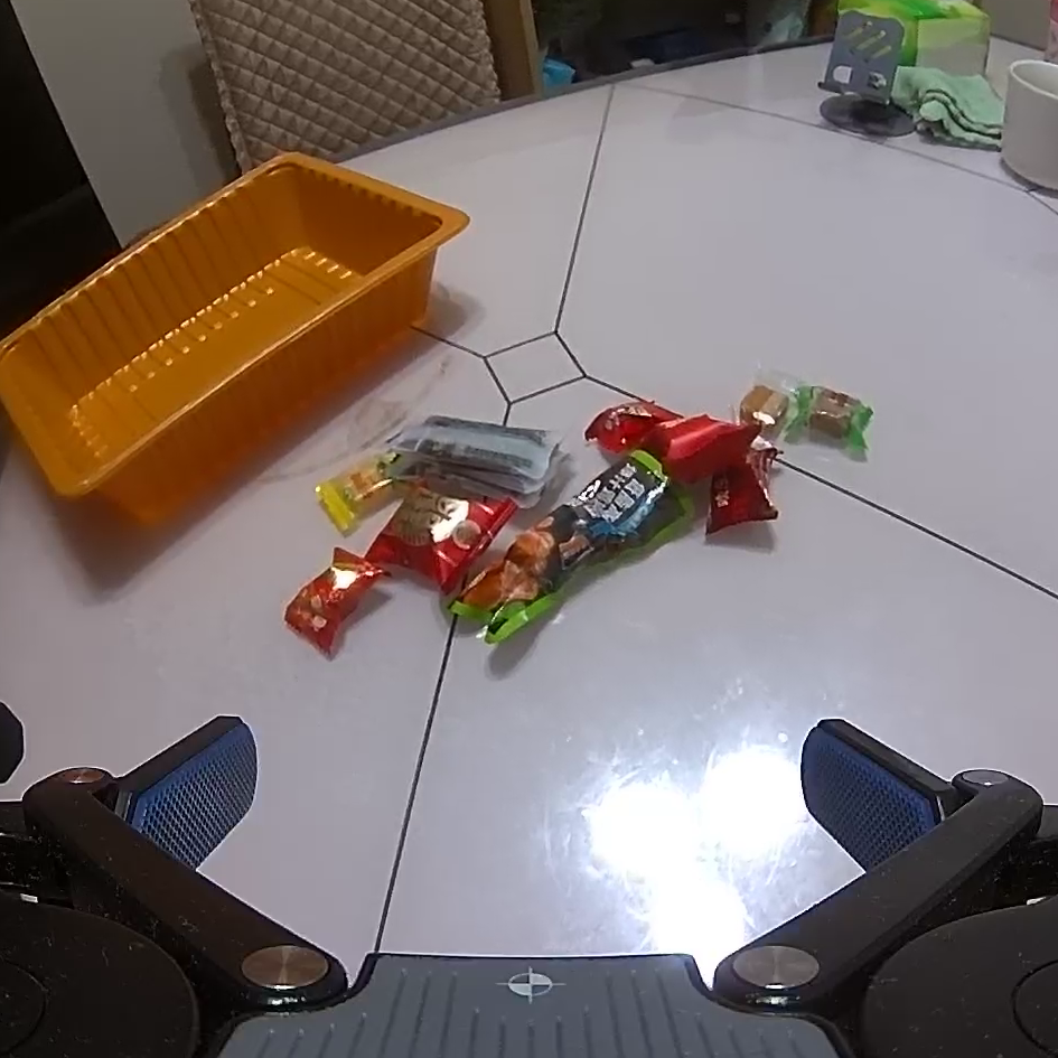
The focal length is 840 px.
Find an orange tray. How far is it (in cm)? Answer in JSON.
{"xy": [209, 334], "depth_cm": 54.8}
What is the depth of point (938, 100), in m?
0.571
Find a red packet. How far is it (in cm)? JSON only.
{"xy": [321, 607], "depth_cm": 36.6}
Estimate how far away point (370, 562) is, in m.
0.385
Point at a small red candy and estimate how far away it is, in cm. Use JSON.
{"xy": [620, 430], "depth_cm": 40.7}
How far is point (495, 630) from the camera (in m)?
0.345
